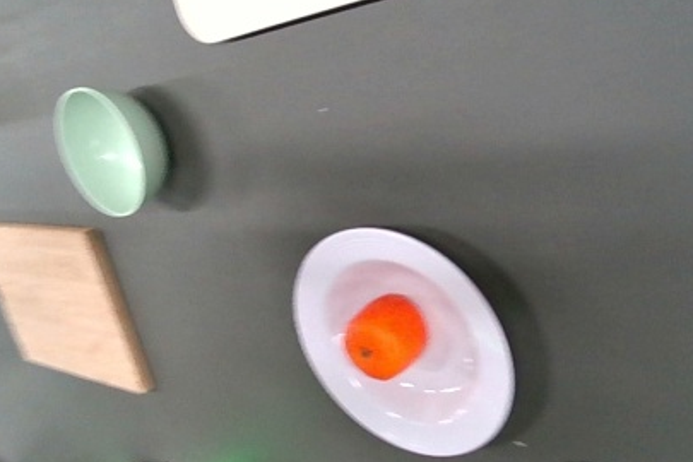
Prompt: From this vantage point, how far off is the plate in centimetres?
Response: 55.3 centimetres.

Prompt: How broad is the orange in centimetres?
Response: 7.2 centimetres.

